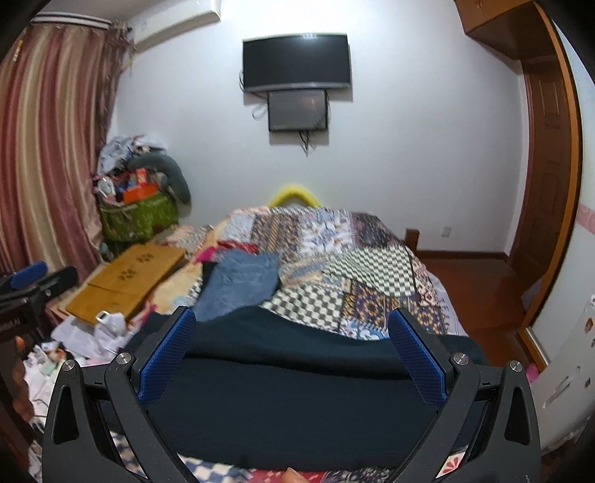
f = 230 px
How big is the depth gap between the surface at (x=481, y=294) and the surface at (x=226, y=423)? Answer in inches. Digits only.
40.2
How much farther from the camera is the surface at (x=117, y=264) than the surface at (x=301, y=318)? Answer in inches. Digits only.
12.5
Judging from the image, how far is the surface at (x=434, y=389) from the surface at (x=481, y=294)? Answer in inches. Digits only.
71.5
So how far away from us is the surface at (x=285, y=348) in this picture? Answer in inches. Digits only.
12.4
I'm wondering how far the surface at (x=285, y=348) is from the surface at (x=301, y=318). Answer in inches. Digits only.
6.2
